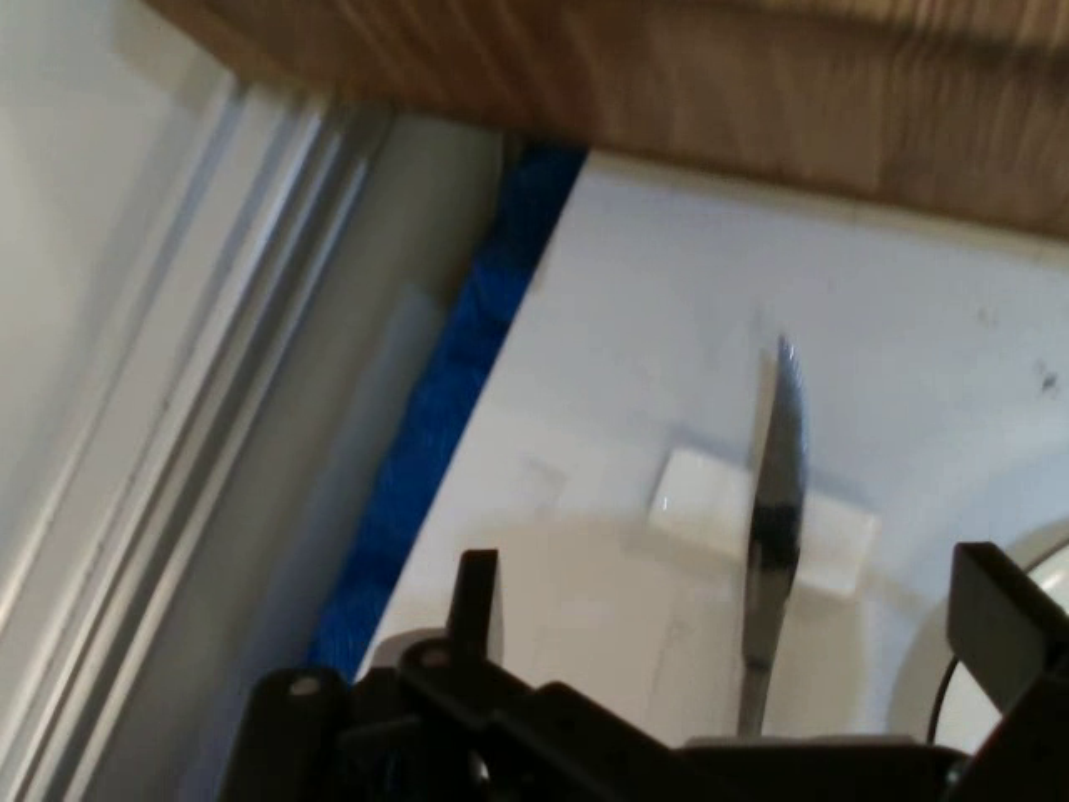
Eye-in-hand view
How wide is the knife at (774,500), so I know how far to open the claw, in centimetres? ~1.7 centimetres.
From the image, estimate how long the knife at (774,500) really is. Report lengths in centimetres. ~13.6 centimetres.
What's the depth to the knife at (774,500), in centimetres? ~35.6 centimetres.
